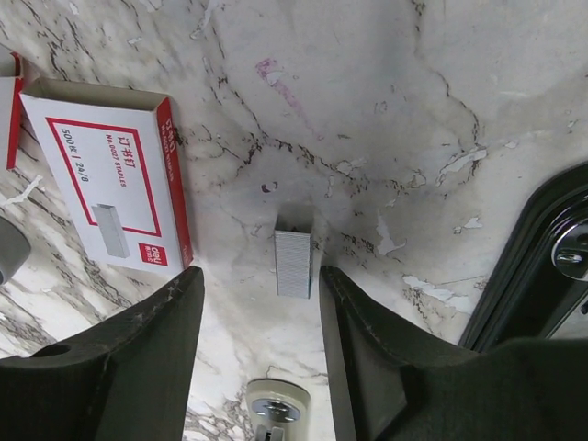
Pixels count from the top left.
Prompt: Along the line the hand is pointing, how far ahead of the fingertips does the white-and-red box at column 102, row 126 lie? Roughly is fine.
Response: 1 cm

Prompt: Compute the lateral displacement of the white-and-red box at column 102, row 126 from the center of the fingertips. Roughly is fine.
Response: left: 4 cm

